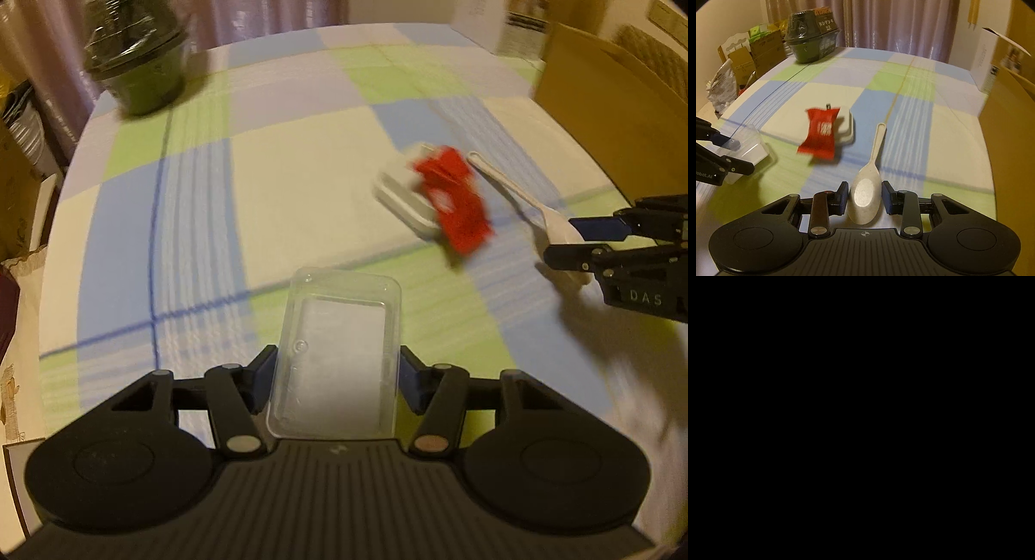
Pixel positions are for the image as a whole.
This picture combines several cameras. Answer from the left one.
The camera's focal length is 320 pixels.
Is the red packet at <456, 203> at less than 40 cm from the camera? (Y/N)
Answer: Y.
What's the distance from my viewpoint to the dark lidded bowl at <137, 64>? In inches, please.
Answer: 9.2 in.
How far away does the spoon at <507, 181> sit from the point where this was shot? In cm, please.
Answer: 23.1 cm.
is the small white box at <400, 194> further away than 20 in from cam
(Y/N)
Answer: N.
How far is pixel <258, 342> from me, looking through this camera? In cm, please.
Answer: 18.7 cm.
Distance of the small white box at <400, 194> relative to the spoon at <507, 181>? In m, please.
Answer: 0.100 m.
